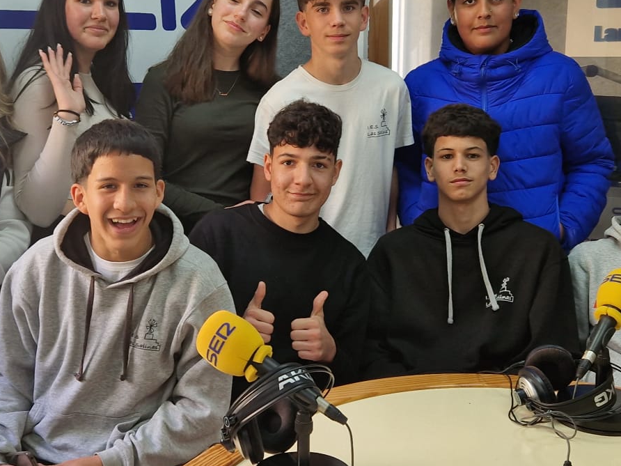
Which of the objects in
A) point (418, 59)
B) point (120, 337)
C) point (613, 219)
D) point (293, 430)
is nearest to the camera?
point (293, 430)

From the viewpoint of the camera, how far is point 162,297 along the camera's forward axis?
1721mm

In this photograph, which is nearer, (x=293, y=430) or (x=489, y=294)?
(x=293, y=430)

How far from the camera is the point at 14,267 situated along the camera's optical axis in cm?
174

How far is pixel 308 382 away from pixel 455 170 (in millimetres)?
978

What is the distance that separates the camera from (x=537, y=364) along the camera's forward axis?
1470 mm

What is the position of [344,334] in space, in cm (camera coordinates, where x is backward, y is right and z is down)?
(-203, 8, 22)

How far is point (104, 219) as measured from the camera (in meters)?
1.71

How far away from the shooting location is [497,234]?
6.73 feet

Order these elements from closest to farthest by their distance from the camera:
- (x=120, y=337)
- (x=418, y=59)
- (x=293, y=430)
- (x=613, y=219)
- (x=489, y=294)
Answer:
(x=293, y=430) < (x=120, y=337) < (x=489, y=294) < (x=613, y=219) < (x=418, y=59)

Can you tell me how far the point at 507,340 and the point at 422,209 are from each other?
0.48m

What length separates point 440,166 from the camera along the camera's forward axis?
6.76 ft

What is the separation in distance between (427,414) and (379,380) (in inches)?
6.3

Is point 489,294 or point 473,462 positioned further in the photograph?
point 489,294

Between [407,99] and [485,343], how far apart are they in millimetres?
716

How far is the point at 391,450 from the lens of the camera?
138cm

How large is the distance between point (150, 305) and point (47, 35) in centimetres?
93

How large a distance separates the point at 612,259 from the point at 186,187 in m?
1.10

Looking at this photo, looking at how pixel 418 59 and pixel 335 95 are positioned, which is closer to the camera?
pixel 335 95

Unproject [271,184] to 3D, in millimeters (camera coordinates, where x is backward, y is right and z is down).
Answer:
(-2100, -91, -113)

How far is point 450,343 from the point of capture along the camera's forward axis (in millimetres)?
1995

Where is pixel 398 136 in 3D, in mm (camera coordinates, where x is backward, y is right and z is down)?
(-2373, 229, -253)

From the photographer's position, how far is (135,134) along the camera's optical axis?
179 centimetres
